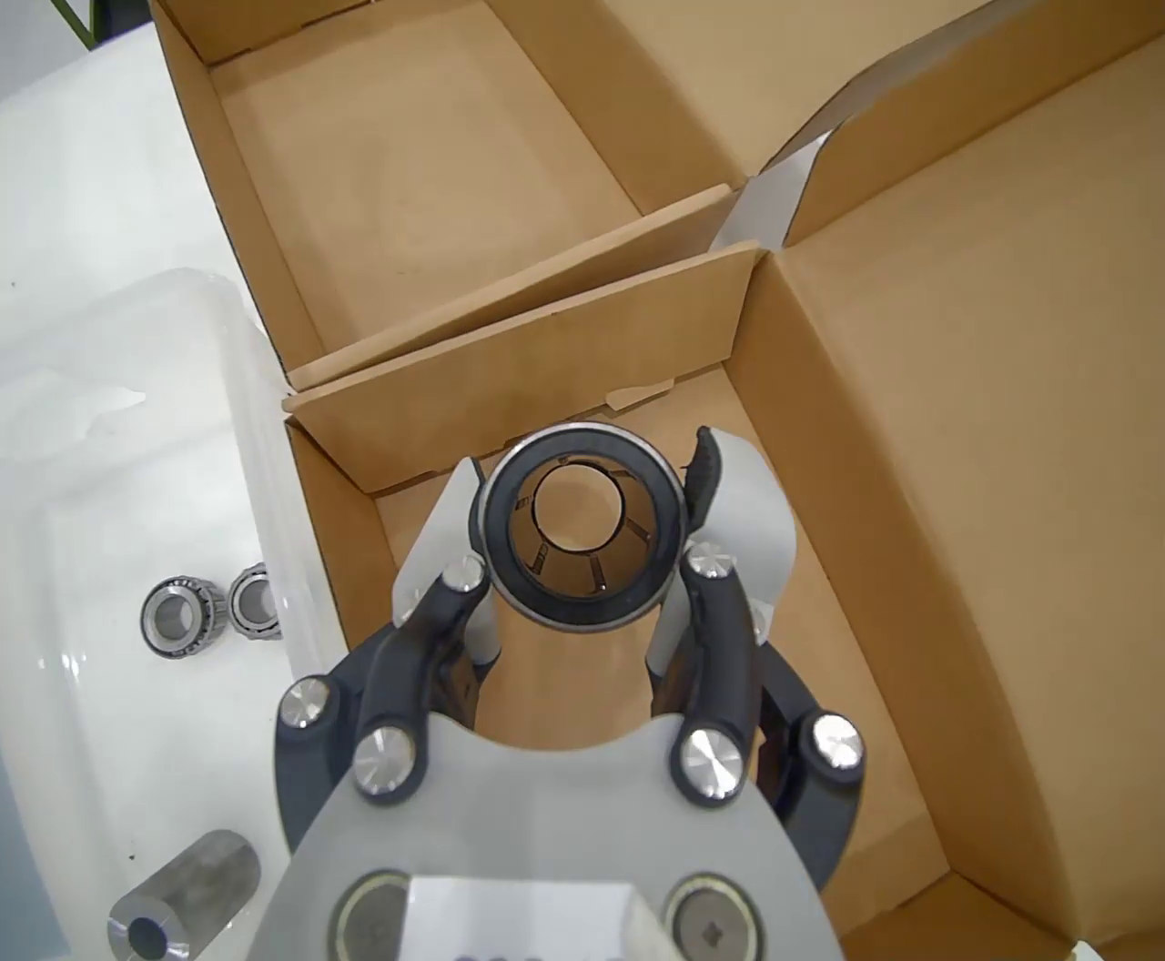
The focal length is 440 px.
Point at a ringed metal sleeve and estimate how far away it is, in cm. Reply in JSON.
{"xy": [499, 537], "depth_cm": 10.7}
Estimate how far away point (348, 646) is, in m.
0.127
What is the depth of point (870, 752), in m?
0.194
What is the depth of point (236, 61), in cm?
27.4
